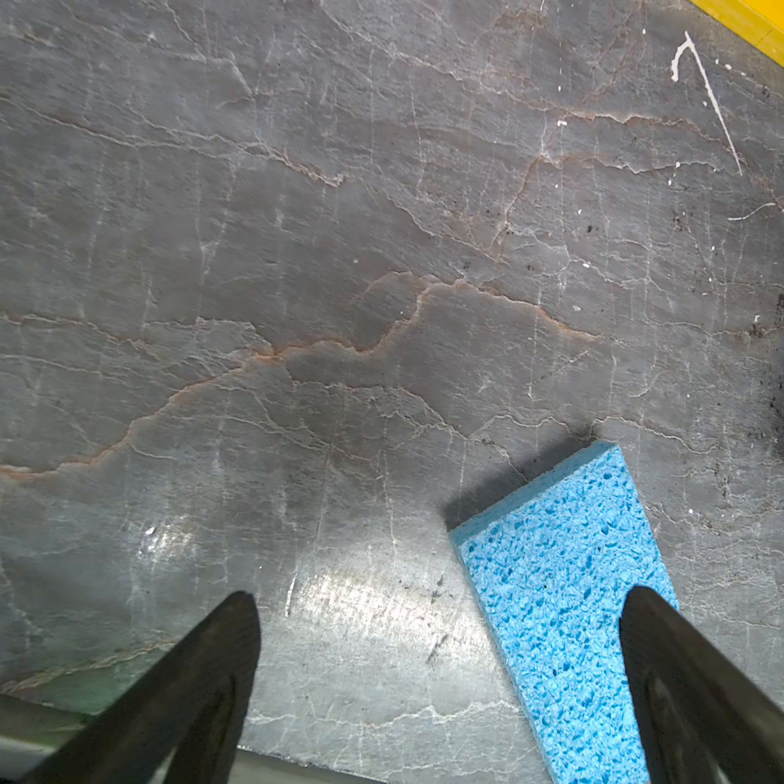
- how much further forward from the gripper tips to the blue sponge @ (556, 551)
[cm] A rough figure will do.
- Approx. 6 centimetres.
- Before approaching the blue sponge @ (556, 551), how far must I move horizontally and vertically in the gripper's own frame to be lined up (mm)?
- Go 47 millimetres right and 46 millimetres down.
